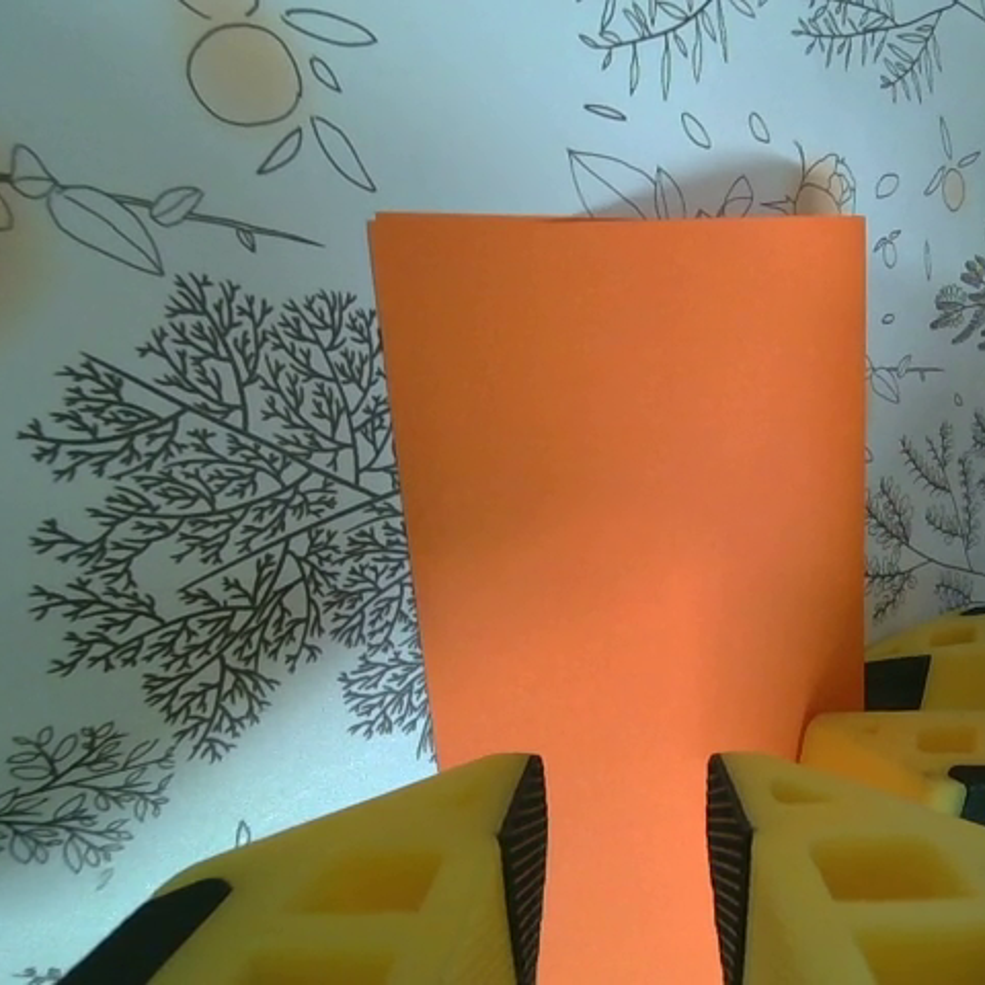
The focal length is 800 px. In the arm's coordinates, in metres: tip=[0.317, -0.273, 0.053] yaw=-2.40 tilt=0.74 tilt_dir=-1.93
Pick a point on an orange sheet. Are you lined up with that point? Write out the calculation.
Orange sheet: at (631, 399)
Spot straight below the gripper: (474, 694)
Gap right in the picture ≈ 0.027 m
Gap up in the picture ≈ 0.044 m
Picture right, in the arm's axes = (cos(yaw), sin(yaw)) = (cos(-2.40), sin(-2.40)) = (-0.737, -0.675)
Picture up, in the arm's axes = (-sin(yaw), cos(yaw)) = (0.675, -0.737)
Move = gap right · picture right + gap up · picture up = 0.027 · (-0.737, -0.675) + 0.044 · (0.675, -0.737) = (0.010, -0.051) m
New position = tip + move = (0.317, -0.273) + (0.010, -0.051) = (0.327, -0.324) m
Length of the move = √(0.010² + (-0.051)²) = 0.052 m
Lined up (within 0.02 m)? 0.052 ≥ 0.02, so no
